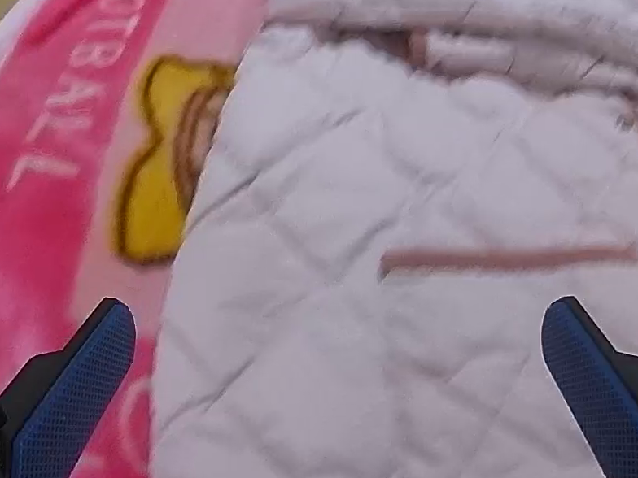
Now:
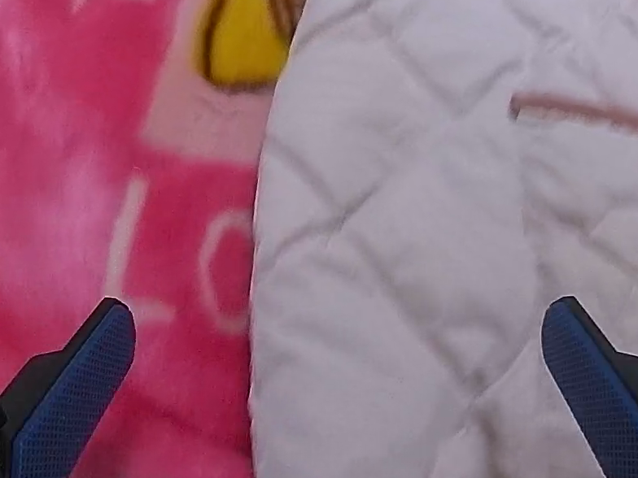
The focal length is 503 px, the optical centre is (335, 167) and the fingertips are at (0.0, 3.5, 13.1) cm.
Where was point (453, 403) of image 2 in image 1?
out of view
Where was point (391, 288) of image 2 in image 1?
[260, 446]
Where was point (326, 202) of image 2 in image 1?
[206, 379]
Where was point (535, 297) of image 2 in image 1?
[391, 444]
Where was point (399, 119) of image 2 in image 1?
[275, 293]
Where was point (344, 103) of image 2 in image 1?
[225, 285]
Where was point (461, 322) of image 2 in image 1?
[320, 471]
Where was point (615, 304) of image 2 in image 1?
[472, 442]
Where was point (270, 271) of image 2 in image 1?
[160, 439]
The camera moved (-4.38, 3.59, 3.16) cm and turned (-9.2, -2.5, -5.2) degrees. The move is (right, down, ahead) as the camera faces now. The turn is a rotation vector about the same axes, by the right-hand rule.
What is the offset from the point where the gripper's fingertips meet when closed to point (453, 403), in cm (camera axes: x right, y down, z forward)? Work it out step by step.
In image 1: out of view, so can't triangulate
Depth ≈ 12.3 cm
Right of the camera ≈ 3.2 cm
Down from the camera ≈ 6.4 cm
Offset = (right, down, depth) - fingertips = (3.2, 6.4, 12.3) - (0.0, 3.5, 13.1) = (3.2, 2.9, -0.8) cm
Is that point where the fingertips would close? no
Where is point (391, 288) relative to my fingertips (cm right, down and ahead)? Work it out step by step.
In image 1: (260, 446)
Lens distortion: too large to triangulate
Depth ≈ 13.8 cm
Right of the camera = (x - centre x) · depth / focal length = (391 - 335) · 13.8 / 503 = 1.5 cm
Down from the camera = (y - centre y) · depth / focal length = (288 - 167) · 13.8 / 503 = 3.3 cm
Offset = (right, down, depth) - fingertips = (1.5, 3.3, 13.8) - (0.0, 3.5, 13.1) = (1.5, -0.2, 0.7) cm
Is that point where the fingertips would close? maybe
